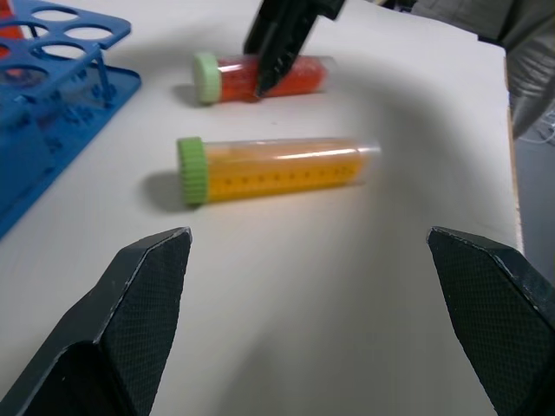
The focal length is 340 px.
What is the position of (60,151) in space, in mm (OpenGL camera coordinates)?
(-121, 32, -190)

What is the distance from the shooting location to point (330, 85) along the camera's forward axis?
0.306 metres

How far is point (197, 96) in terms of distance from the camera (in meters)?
0.260

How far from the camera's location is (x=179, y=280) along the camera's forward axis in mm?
91

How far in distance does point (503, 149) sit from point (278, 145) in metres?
0.196

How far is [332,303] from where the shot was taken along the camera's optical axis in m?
0.150

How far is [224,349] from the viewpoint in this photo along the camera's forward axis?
5.12 inches

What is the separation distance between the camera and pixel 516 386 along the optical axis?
0.064 metres

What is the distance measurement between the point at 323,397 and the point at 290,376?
14mm

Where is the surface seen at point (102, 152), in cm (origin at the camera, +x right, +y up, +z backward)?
(-10.4, 3.4, -20.4)

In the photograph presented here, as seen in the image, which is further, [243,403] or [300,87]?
[300,87]

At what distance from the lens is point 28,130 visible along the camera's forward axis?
0.527 feet

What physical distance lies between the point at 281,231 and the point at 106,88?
6.02 inches

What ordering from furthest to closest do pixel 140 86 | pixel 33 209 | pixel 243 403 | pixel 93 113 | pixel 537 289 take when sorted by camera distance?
pixel 140 86 > pixel 93 113 > pixel 33 209 > pixel 243 403 > pixel 537 289

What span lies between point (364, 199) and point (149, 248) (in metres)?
0.151

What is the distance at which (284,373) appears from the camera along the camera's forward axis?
5.00 inches

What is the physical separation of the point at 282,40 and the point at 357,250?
15.4 centimetres

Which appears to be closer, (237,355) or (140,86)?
(237,355)

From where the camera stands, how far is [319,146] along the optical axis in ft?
0.661

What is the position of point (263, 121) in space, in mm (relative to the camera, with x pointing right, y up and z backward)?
(-10, 63, -248)

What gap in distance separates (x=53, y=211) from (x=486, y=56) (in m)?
0.515

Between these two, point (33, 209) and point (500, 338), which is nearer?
point (500, 338)

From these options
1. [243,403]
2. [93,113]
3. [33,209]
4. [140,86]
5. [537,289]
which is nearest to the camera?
[537,289]
